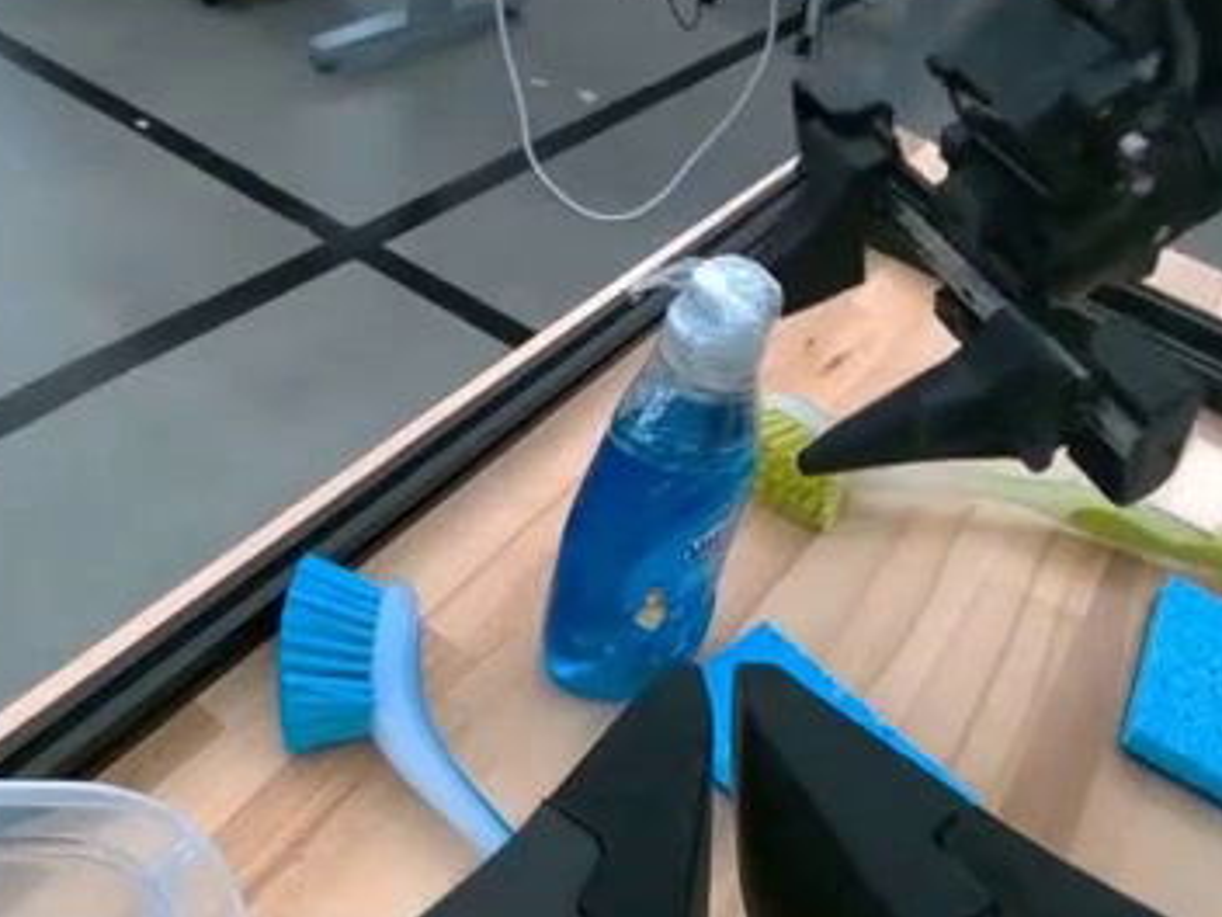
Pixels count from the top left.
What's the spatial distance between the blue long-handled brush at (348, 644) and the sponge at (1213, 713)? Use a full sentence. As the crow flies, the blue long-handled brush at (348, 644) to the sponge at (1213, 713) is 0.336 meters.
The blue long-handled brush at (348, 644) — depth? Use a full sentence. The distance from the camera to the blue long-handled brush at (348, 644) is 0.369 meters.
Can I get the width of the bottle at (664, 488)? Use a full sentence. A grasp on the bottle at (664, 488) requires a jaw opening of about 0.049 meters.
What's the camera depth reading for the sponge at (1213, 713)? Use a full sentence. From where the picture was taken, the sponge at (1213, 713) is about 0.445 meters away.
